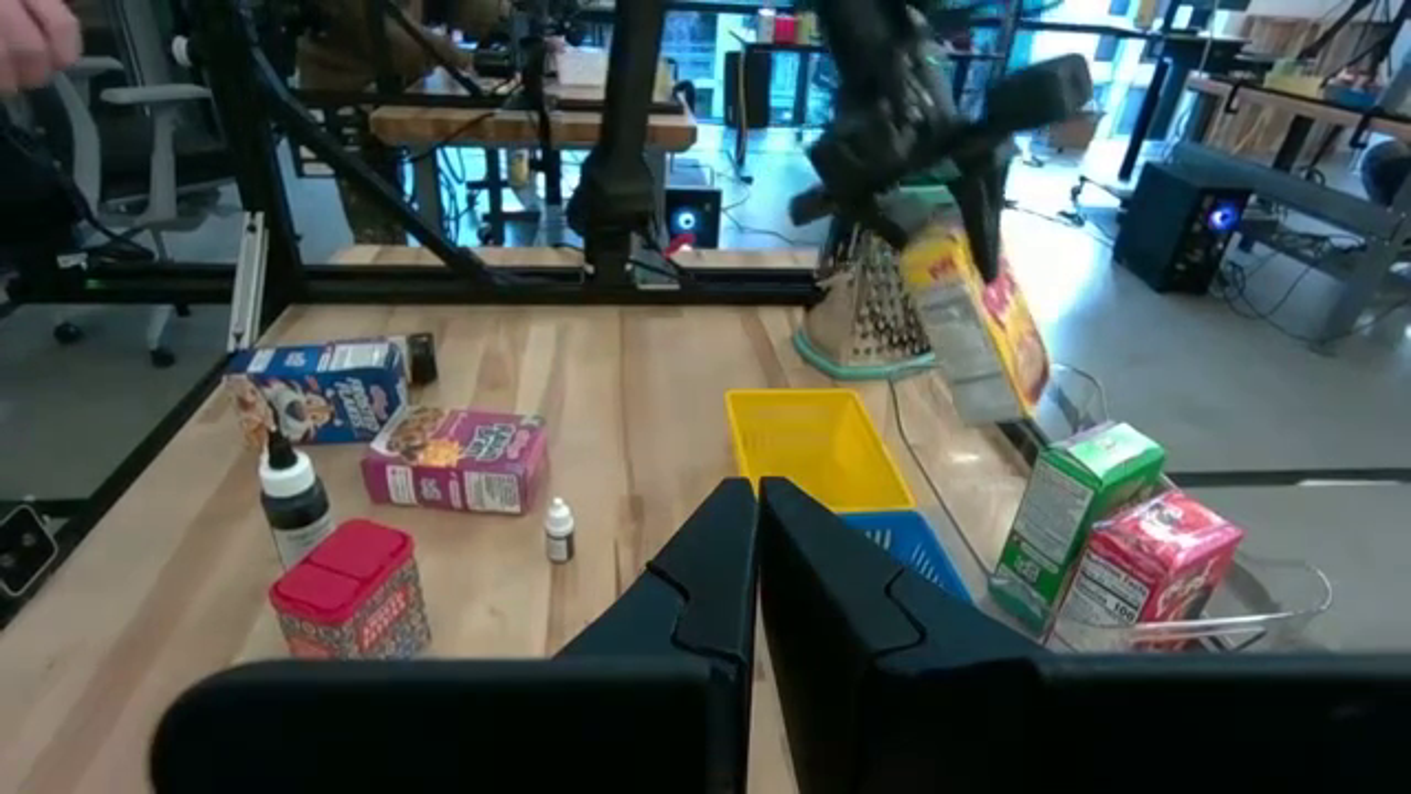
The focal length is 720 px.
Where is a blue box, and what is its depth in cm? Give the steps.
Position in the image: (331, 384)
Opposite edges: (313, 346), (320, 442)
Size in pixels = sqrt((320 - 313)**2 + (442 - 346)**2) = 96 px
True size ~ 7.9 cm
Distance from the camera = focal length * true size / size in pixels = 720 * 7.9 / 96 = 59.2 cm
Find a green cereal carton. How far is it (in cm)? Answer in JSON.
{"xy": [1094, 475], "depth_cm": 40.2}
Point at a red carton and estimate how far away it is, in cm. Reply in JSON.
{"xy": [345, 598], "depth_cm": 35.5}
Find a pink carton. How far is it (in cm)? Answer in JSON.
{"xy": [457, 459], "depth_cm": 51.6}
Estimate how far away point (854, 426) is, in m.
0.58
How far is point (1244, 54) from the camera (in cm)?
315.6
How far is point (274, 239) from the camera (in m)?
0.76
